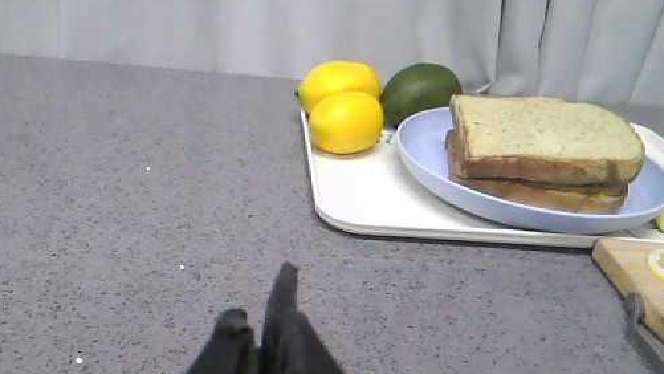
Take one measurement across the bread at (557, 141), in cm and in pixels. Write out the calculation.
Physical span: about 14.2 cm
Opposite edges: (459, 138), (642, 144)
Span in the image = sqrt((642 - 459)^2 + (144 - 138)^2) = 183 px
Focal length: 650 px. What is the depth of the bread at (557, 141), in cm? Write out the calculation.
Depth = focal length * physical span / span in the image = 650 * 14.2 / 183 = 50.4 cm
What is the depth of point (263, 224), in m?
0.486
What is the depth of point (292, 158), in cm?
59.7
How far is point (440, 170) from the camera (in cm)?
58.6
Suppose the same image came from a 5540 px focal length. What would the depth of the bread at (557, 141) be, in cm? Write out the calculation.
Depth = focal length * physical span / span in the image = 5540 * 14.2 / 183 = 429.9 cm
